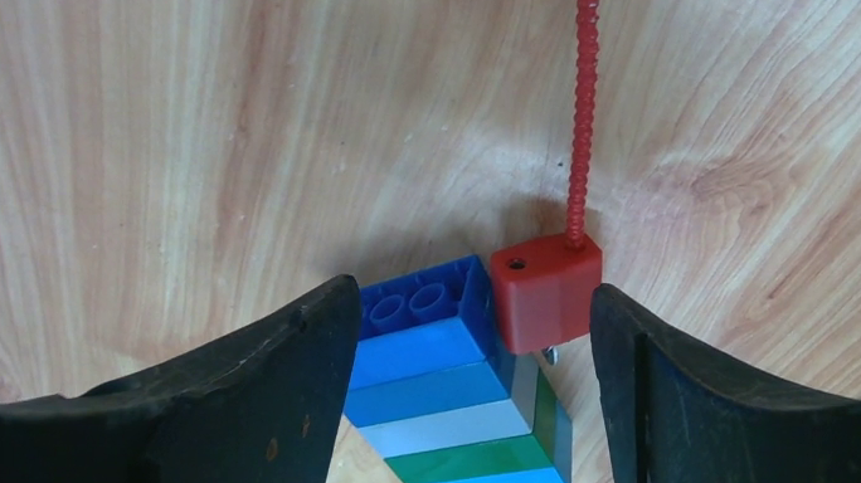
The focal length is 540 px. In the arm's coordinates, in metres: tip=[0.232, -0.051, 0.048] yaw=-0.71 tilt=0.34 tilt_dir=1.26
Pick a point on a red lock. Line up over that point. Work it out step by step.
Red lock: pixel (545, 272)
Where the gripper would land: (491, 220)
Offset right in the picture ≈ 0.019 m
Offset up in the picture ≈ -0.004 m
Picture right, in the arm's axes = (cos(yaw), sin(yaw)) = (cos(-0.71), sin(-0.71)) = (0.758, -0.652)
Picture up, in the arm's axes = (-sin(yaw), cos(yaw)) = (0.652, 0.758)
Move = offset right × picture right + offset up × picture up = 0.019 × (0.758, -0.652) + (-0.004) × (0.652, 0.758) = (0.012, -0.015) m
Goal = tip + move = (0.232, -0.051) + (0.012, -0.015) = (0.244, -0.066) m
Distance to move = √(0.012² + (-0.015)²) = 0.019 m
Lined up to begin with (within 0.02 m)? 0.019 < 0.02, so yes
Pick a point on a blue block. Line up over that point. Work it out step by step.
Blue block: pixel (427, 332)
Where the gripper would land: (491, 220)
Offset right in the picture ≈ -0.016 m
Offset up in the picture ≈ -0.023 m
Picture right, in the arm's axes = (cos(yaw), sin(yaw)) = (cos(-0.71), sin(-0.71)) = (0.758, -0.652)
Picture up, in the arm's axes = (-sin(yaw), cos(yaw)) = (0.652, 0.758)
Move = offset right × picture right + offset up × picture up = -0.016 × (0.758, -0.652) + (-0.023) × (0.652, 0.758) = (-0.027, -0.007) m
Goal = tip + move = (0.232, -0.051) + (-0.027, -0.007) = (0.205, -0.058) m
Distance to move = √((-0.027)² + (-0.007)²) = 0.028 m
Lined up to begin with (within 0.02 m)? 0.028 ≥ 0.02, so no
